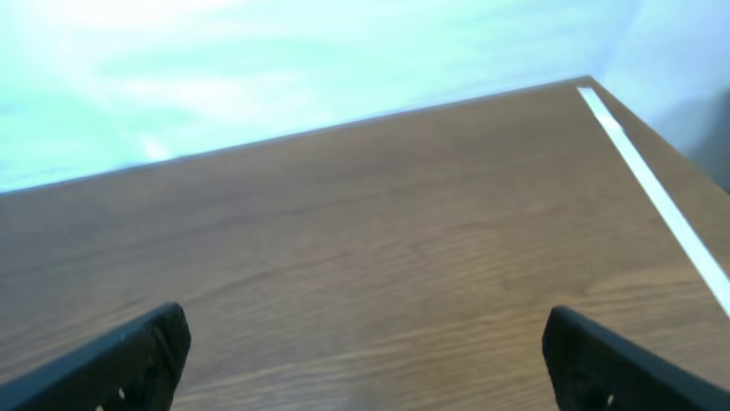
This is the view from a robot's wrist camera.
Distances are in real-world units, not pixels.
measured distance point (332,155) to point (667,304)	474 millimetres
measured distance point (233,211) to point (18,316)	280 millimetres
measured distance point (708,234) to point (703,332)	147 millimetres
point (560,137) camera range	598 millimetres
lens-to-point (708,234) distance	463 millimetres
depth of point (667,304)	408 millimetres
